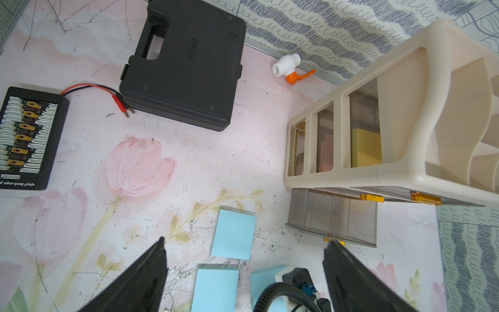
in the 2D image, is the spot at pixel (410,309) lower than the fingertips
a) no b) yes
b
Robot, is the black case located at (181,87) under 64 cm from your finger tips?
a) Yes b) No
a
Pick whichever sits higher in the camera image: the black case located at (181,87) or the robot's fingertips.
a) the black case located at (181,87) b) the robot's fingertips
a
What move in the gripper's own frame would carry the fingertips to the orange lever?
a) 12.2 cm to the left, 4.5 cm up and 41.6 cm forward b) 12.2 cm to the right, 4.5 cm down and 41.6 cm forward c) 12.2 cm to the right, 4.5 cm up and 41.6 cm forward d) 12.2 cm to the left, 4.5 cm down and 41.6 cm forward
c
